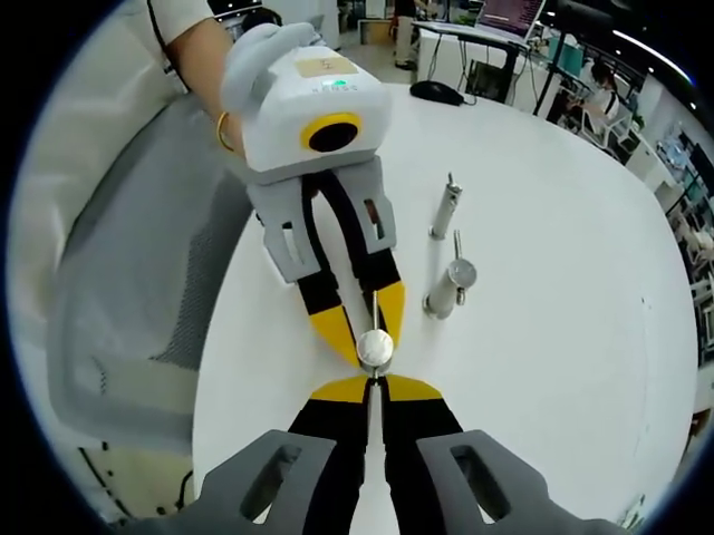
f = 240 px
Is it the case that the point at 198,244 is closer to the camera than the cotter pin seen at 375,312? (Y/N)
N
Looking at this photo, what's the depth of the point at 559,270, in m? A rough figure will do.
0.20 metres, roughly.
How far do you reckon the point at 422,172 is from the cotter pin seen at 375,312, in m? A rough figure will do.
Estimated: 0.20 metres.
Depth reading at the point at 527,303, in m? A rough figure will do.
Around 0.19 metres.
